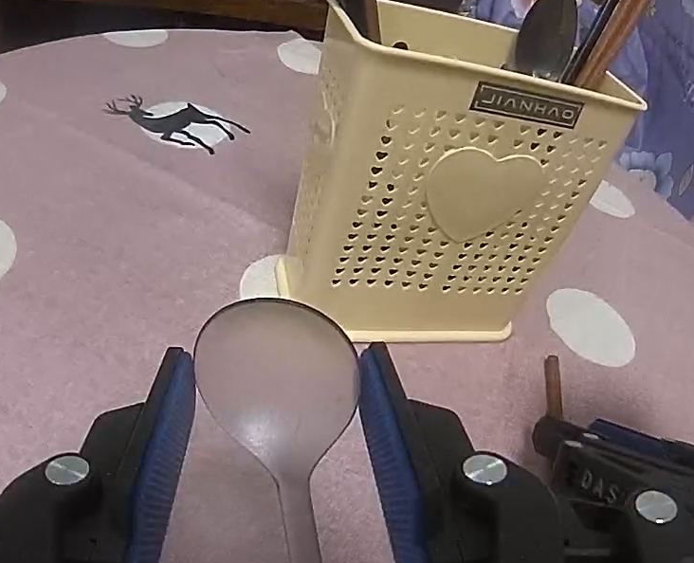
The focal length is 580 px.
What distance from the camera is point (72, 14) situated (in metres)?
0.756

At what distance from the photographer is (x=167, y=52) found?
1.645 feet

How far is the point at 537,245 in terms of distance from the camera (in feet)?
0.910

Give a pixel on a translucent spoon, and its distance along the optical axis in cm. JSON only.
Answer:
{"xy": [282, 402], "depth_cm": 11.3}

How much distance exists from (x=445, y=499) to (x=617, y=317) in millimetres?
340

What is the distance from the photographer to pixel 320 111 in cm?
24.5

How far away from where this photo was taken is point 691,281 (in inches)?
17.11

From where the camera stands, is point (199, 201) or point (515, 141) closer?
point (515, 141)

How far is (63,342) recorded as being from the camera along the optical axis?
0.246 meters

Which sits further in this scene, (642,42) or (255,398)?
(642,42)

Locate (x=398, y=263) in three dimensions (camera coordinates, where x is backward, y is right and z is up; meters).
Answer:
(-0.270, 0.024, 0.008)

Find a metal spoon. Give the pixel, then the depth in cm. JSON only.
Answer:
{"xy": [547, 32], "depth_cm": 25.8}

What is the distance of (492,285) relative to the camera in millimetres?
292

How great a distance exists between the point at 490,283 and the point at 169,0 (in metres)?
0.636

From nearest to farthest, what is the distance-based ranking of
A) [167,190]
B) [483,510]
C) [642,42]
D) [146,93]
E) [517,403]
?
[483,510] → [517,403] → [167,190] → [146,93] → [642,42]

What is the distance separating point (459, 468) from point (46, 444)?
19.1 cm

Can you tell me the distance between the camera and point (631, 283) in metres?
0.406

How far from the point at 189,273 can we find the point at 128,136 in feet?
0.481

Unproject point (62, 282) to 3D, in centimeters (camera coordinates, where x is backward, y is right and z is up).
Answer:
(-27.1, -14.4, -0.3)
